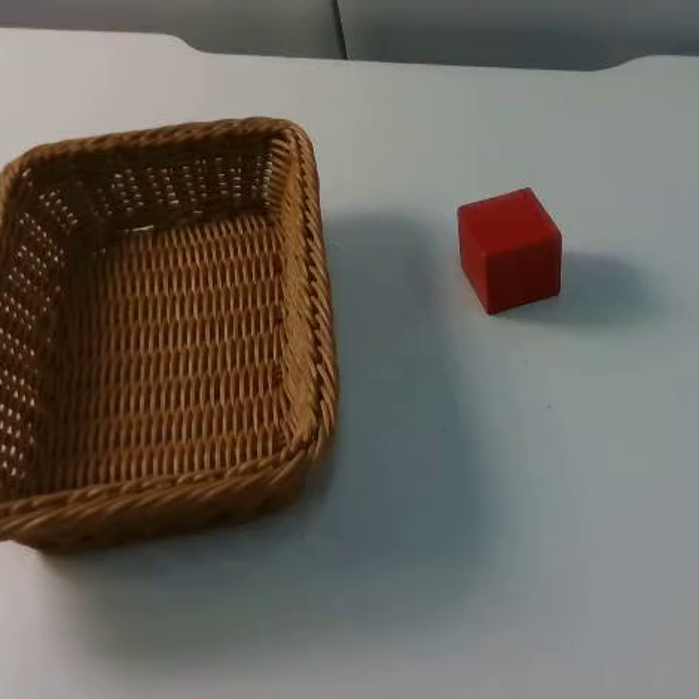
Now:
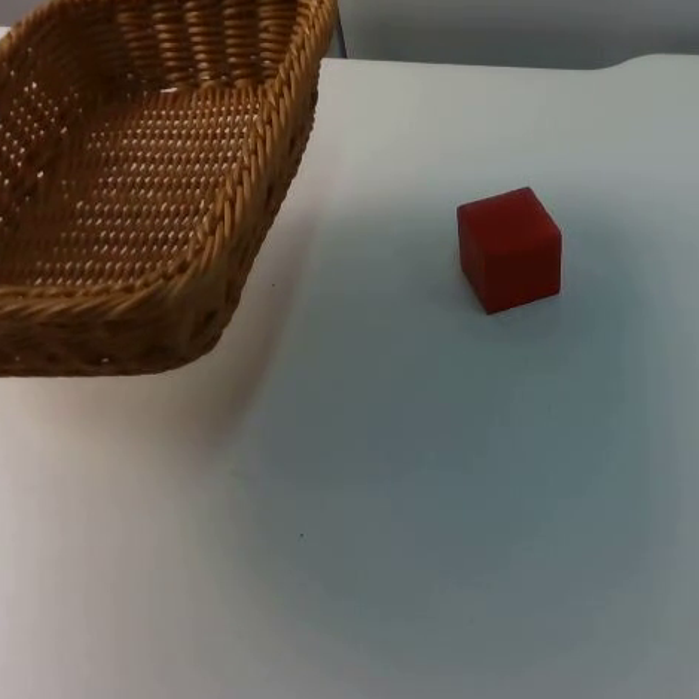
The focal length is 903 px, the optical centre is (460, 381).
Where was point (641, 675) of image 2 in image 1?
[644, 677]
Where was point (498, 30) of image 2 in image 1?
[498, 31]
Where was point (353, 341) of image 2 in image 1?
[353, 342]
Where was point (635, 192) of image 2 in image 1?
[636, 193]
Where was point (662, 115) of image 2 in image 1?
[662, 116]
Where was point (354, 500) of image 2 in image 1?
[355, 502]
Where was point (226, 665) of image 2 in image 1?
[228, 667]
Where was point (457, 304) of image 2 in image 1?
[457, 305]
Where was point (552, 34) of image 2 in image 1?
[552, 35]
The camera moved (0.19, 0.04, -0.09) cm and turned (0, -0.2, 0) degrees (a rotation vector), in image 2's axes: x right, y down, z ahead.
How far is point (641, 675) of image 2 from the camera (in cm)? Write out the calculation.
In image 1: (644, 677)
Lens distortion: small
Without the rotation = (644, 677) rotated by (0, 0.2, 0) degrees = (647, 677)
Disparity in x = 647 − 641 = 6 px, too small to triangulate
Estimated depth ≈ 40.1 cm
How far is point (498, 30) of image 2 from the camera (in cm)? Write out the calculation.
In image 1: (498, 31)
Lens distortion: small
Without the rotation = (498, 31) rotated by (0, 0.2, 0) degrees = (501, 31)
Disparity in x = 501 − 498 = 3 px, too small to triangulate
Estimated depth ≈ 78.9 cm
